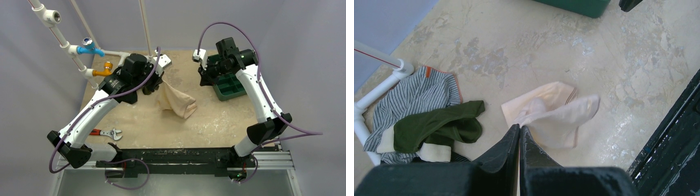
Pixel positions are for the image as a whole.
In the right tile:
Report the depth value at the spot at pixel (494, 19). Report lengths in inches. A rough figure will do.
Approximately 20 in
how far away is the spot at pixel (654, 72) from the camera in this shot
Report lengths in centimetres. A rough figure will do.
Approximately 44 cm
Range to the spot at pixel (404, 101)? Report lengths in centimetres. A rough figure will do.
Approximately 46 cm
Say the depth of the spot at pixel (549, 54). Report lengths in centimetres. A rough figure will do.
Approximately 48 cm
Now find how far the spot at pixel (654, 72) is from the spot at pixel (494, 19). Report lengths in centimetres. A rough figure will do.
Approximately 46 cm
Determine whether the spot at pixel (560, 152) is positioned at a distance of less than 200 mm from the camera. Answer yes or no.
No
